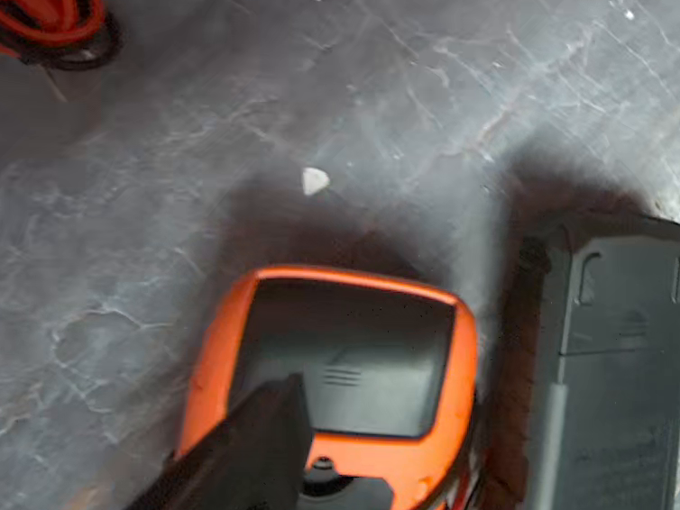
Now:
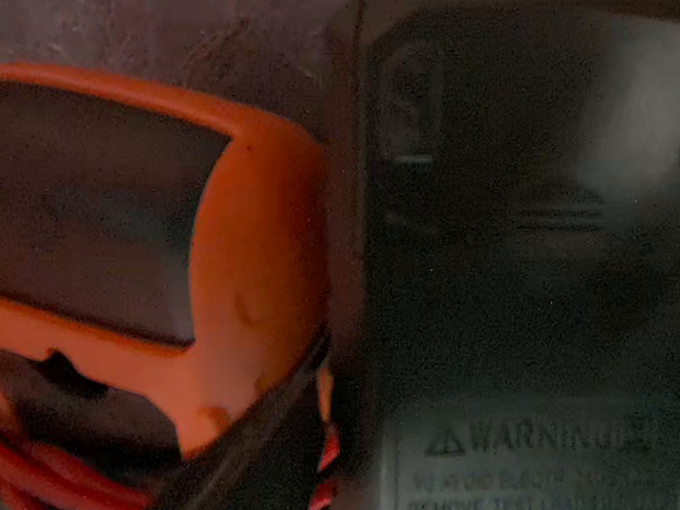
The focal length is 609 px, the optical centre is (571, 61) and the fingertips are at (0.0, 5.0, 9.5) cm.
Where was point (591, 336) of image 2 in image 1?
[642, 387]
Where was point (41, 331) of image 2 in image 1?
[319, 446]
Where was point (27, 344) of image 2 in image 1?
[307, 458]
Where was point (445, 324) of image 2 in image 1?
[590, 386]
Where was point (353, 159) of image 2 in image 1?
[562, 305]
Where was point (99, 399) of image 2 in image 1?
[338, 493]
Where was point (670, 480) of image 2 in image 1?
[662, 462]
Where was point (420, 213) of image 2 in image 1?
[586, 330]
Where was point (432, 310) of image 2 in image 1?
[586, 381]
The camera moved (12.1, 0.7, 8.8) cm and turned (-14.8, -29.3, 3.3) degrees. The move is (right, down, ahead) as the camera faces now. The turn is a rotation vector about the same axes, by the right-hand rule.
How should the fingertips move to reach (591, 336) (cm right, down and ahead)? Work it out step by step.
Same point in image 1: (642, 387)
Lens distortion: small
Corrected for the turn = (642, 387) rotated by (14.8, 29.3, -3.3) degrees = (1002, 235)
Disparity in x = 1002 - 591 = 411 px
Pixels from centre = 1002 - 571 = 431 px
Depth = (focal length * move right - pixels from centre * move ahead) / disparity = (609 * 12.1 - 431 * 8.8) / 411 = (7368.9 - 3792.8) / 411 = 3576.1 / 411 = 8.7 cm
Right of the camera: about 0.3 cm
Down from the camera: about 3.7 cm
From the fingertips = (right, down, depth) - fingertips = (0.3, 3.7, 8.7) - (0.0, 5.0, 9.5) = (0.3, -1.3, -0.8) cm
Between the fingers? maybe
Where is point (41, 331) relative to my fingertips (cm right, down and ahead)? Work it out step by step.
Same point in image 1: (319, 446)
Lens distortion: small
Corrected for the turn = (319, 446) rotated by (14.8, 29.3, -3.3) degrees = (669, 239)
Disparity in x = 669 - 41 = 628 px
Pixels from centre = 669 - 571 = 98 px
Depth = (focal length * move right - pixels from centre * move ahead) / disparity = (609 * 12.1 - 98 * 8.8) / 628 = (7368.9 - 862.4) / 628 = 6506.5 / 628 = 10.4 cm
Right of the camera: about -9.1 cm
Down from the camera: about 4.3 cm
From the fingertips = (right, down, depth) - fingertips = (-9.1, 4.3, 10.4) - (0.0, 5.0, 9.5) = (-9.1, -0.7, 0.9) cm
Between the fingers? no
